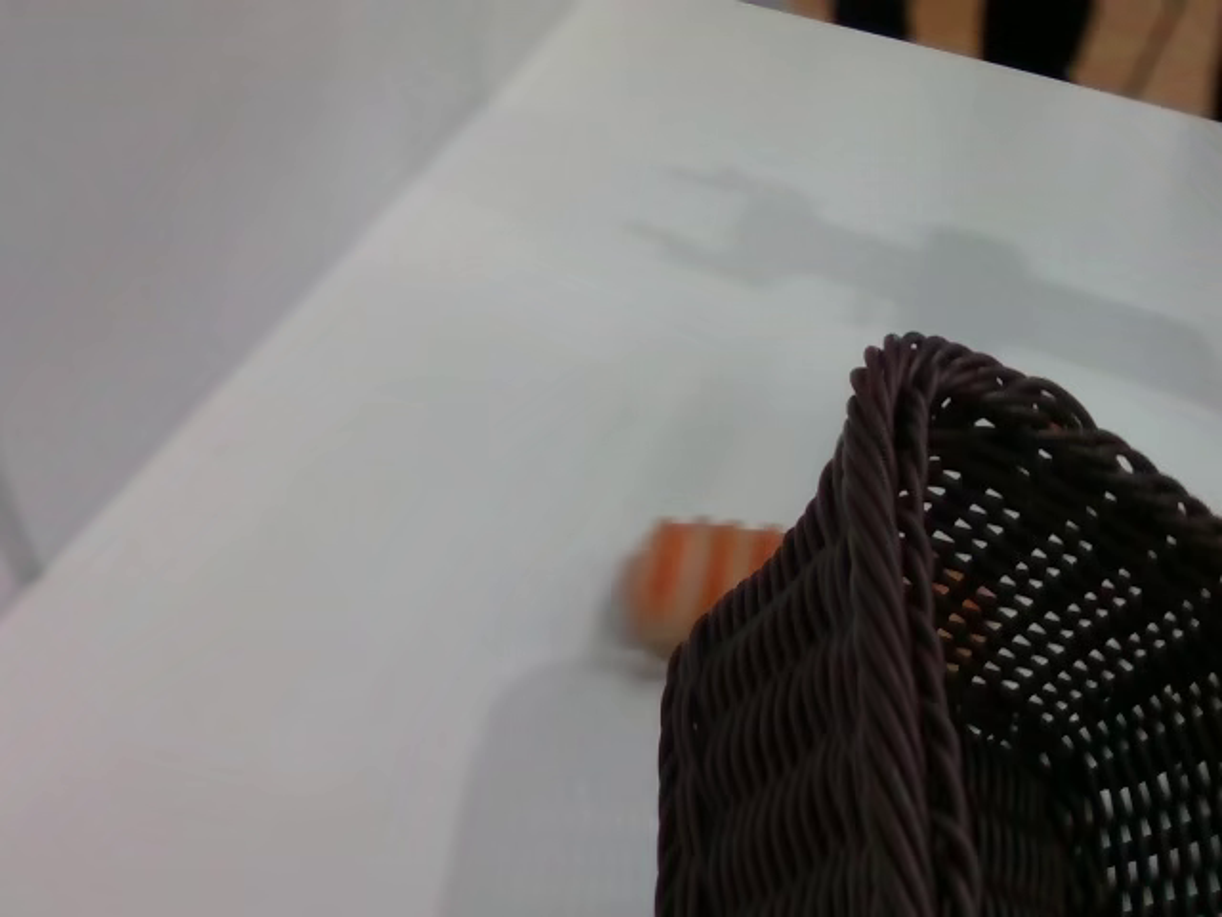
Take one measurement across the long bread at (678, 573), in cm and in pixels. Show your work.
Real span ≈ 6.8 cm
Edge pixels: (622, 629), (731, 522)
Span in pixels = √((731 − 622)² + (629 − 522)²) = 153 px
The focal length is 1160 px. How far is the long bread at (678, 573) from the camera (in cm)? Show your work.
Distance from the camera = focal length × real span / span in pixels = 1160 × 6.8 / 153 = 51.6 cm
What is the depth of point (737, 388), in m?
0.622
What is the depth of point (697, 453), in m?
0.589
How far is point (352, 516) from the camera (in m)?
0.541
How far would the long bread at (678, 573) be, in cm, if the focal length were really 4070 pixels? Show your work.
Distance from the camera = focal length × real span / span in pixels = 4070 × 6.8 / 153 = 180.9 cm
